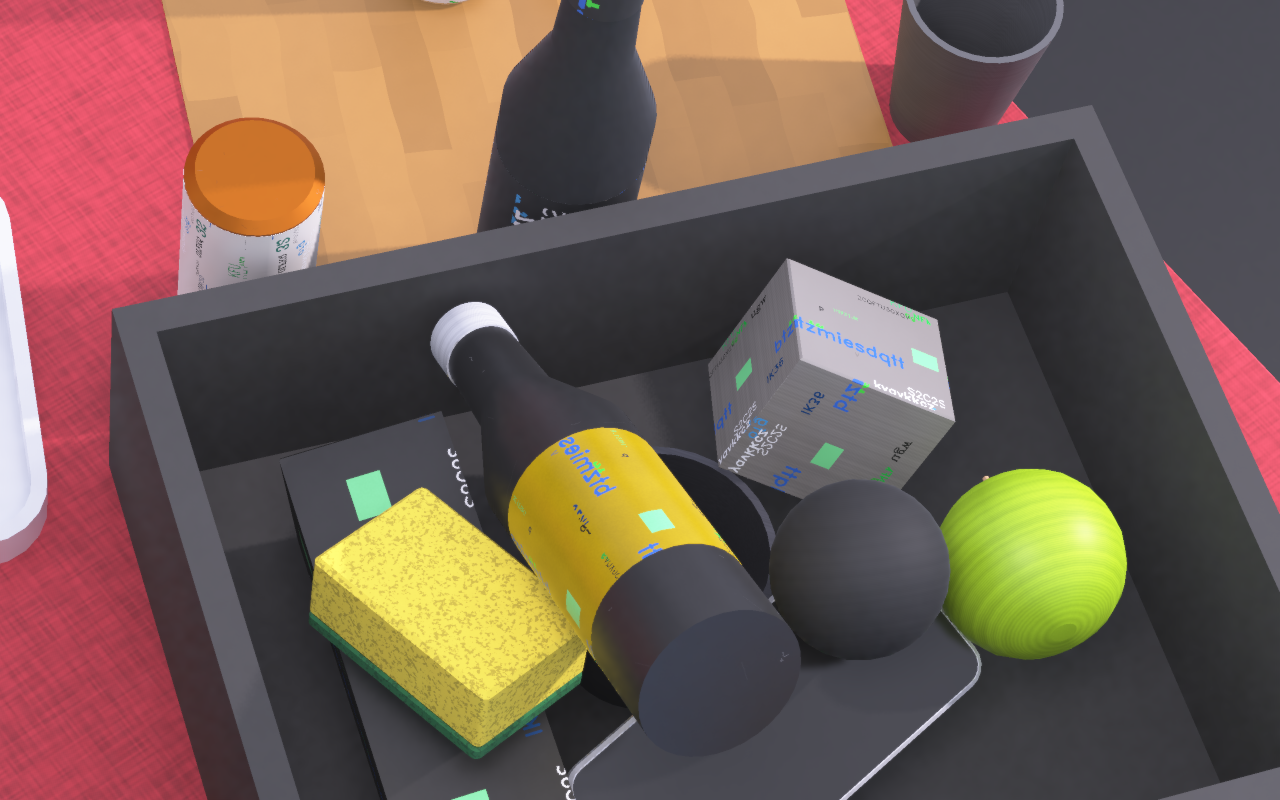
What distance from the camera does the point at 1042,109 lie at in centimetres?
265.4

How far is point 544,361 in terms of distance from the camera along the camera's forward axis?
4.707 feet

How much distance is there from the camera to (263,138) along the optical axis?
134.5 cm

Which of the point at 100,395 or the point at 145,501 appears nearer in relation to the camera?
the point at 145,501

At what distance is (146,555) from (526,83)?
0.765 ft

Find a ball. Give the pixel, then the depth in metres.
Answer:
(859, 569), 1.282 metres

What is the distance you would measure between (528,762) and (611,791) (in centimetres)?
4.5

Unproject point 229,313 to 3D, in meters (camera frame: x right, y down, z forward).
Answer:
(-0.152, -0.032, 1.323)

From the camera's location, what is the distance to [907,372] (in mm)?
1361

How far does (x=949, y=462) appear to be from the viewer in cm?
147.1

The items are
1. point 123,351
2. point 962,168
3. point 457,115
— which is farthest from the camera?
point 457,115

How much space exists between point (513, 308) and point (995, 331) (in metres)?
0.23

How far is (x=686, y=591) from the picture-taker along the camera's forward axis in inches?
46.73

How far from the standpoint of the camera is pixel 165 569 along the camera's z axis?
1.33m

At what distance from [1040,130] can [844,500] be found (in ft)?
0.67

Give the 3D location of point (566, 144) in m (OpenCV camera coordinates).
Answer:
(-0.028, -0.096, 1.344)

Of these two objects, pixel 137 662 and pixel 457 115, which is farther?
pixel 457 115

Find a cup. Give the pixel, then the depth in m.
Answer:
[957,78], 1.489 m

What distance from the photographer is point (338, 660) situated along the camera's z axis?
4.451 feet
